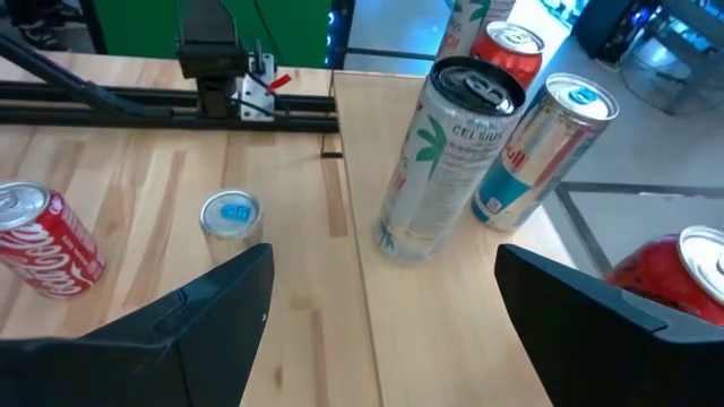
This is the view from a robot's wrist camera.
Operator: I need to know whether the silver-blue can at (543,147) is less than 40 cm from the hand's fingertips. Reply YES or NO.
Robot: YES.
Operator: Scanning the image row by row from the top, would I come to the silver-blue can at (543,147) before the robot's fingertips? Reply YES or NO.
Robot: YES.
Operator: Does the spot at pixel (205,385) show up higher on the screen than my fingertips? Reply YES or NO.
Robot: NO.
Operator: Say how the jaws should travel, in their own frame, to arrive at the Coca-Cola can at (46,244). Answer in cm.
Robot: Left: 28.2 cm / down: 9.1 cm / forward: 18.4 cm.
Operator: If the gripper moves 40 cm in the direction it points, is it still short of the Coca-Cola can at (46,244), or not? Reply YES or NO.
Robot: NO.
